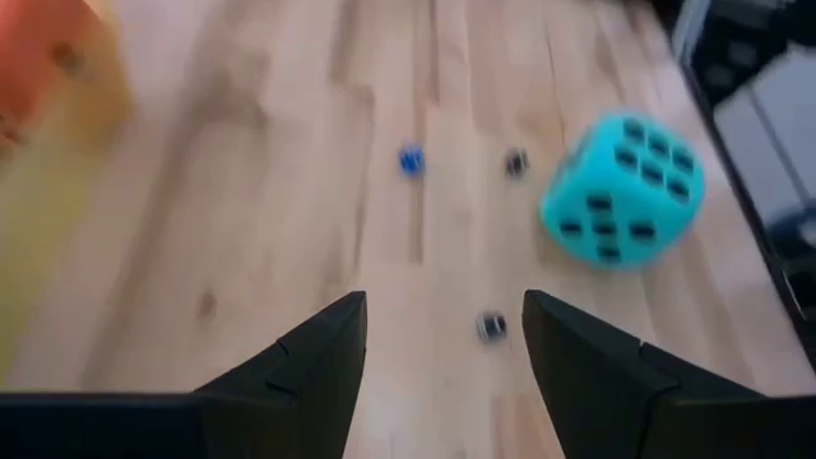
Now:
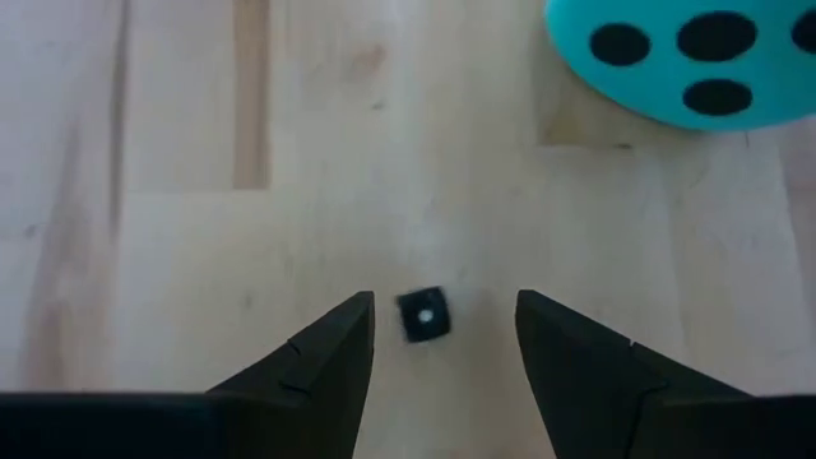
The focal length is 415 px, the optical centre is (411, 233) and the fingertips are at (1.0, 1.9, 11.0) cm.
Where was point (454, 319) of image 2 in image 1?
[507, 331]
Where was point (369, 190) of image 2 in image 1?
[465, 271]
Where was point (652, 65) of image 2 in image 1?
[584, 238]
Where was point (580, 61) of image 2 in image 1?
[555, 232]
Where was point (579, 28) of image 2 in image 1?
[555, 219]
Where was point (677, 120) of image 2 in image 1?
[596, 263]
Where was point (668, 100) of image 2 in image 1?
[591, 253]
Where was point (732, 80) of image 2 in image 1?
[613, 248]
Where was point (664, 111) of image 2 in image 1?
[590, 258]
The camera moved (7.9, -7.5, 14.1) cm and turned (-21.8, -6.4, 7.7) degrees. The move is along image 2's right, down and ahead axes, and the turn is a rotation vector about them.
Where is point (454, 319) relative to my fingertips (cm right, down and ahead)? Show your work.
Same point in image 1: (507, 331)
Lens distortion: small
Corrected for the turn = (507, 331) rotated by (21.8, 6.4, -7.7) degrees = (558, 154)
Disparity in y = 154 − 319 = -165 px
Pixels from centre = 154 − 233 = -79 px
Depth = (focal length × move down − pixels from centre × move ahead) / disparity = (415 × (-7.5) − (-79) × 14.1) / (-165) = (-3112.5 − (-1113.9)) / (-165) = -1998.6 / (-165) = 12.1 cm
Right of the camera = (x − centre x) × depth / focal length = (454 − 411) × 12.1 / 415 = 1.3 cm
Down from the camera = (y − centre y) × depth / focal length = (319 − 233) × 12.1 / 415 = 2.5 cm
Offset = (right, down, depth) − fingertips = (1.3, 2.5, 12.1) − (1.0, 1.9, 11.0) = (0.3, 0.6, 1.1) cm
Between the fingers? maybe
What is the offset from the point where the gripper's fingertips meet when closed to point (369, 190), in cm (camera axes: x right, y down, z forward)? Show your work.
Same point in image 1: (465, 271)
Lens distortion: small
Corrected for the turn = (465, 271) rotated by (21.8, 6.4, -7.7) degrees = (511, 97)
Disparity in x = 511 − 369 = 142 px
Pixels from centre = 511 − 411 = 100 px
Depth = (focal length × move right − pixels from centre × move ahead) / disparity = (415 × 7.9 − 100 × 14.1) / 142 = (3278.5 − 1410) / 142 = 1868.5 / 142 = 13.2 cm
Right of the camera = (x − centre x) × depth / focal length = (369 − 411) × 13.2 / 415 = -1.3 cm
Down from the camera = (y − centre y) × depth / focal length = (190 − 233) × 13.2 / 415 = -1.4 cm
Offset = (right, down, depth) − fingertips = (-1.3, -1.4, 13.2) − (1.0, 1.9, 11.0) = (-2.3, -3.3, 2.2) cm
Between the fingers? no
